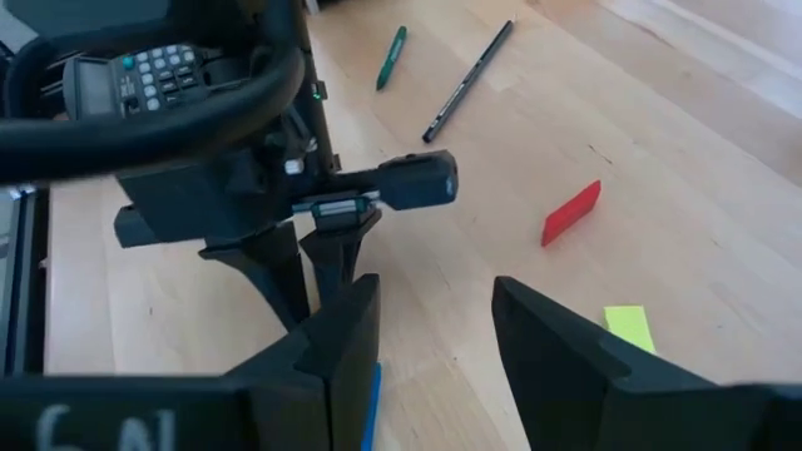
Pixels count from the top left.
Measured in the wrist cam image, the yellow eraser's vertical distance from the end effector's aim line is 3 inches down.
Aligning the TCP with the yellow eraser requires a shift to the right.
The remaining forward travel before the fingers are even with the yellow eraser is 3 inches.
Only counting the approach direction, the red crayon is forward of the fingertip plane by 5 inches.
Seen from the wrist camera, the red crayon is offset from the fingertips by 4 inches to the right.
